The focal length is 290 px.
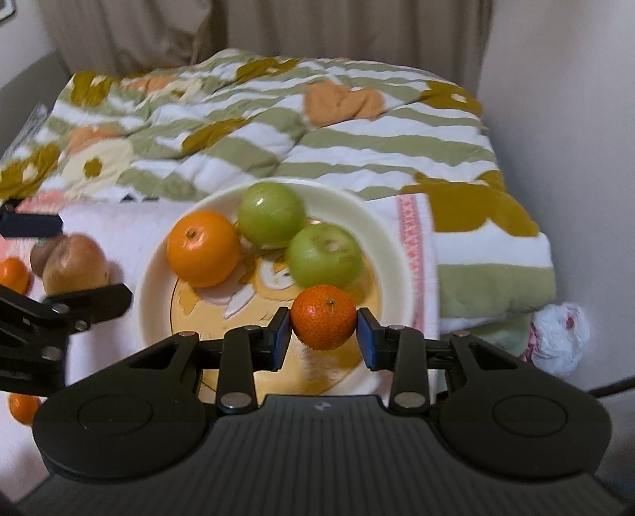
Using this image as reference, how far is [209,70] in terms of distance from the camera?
3.119ft

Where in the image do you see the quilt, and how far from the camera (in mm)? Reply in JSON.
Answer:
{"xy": [254, 131], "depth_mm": 613}

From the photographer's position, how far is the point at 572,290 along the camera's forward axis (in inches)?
18.40

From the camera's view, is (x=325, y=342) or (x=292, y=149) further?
(x=292, y=149)

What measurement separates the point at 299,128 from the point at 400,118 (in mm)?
259

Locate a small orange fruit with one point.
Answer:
(14, 275)

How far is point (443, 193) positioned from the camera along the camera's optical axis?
0.423m

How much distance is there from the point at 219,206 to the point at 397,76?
2.983ft

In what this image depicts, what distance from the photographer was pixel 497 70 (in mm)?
771

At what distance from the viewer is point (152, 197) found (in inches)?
20.27

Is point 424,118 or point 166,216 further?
point 424,118

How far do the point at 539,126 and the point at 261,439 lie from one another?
2.882ft

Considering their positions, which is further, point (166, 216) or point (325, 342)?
point (166, 216)

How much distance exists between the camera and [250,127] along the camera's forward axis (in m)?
0.625

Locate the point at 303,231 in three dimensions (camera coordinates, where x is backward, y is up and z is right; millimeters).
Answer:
(-202, 9, -12)

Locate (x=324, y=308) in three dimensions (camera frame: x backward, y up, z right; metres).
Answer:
(-0.132, -0.029, 0.001)

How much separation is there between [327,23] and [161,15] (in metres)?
0.742

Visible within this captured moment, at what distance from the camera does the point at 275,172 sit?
0.606 m

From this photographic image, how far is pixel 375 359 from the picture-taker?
0.100m
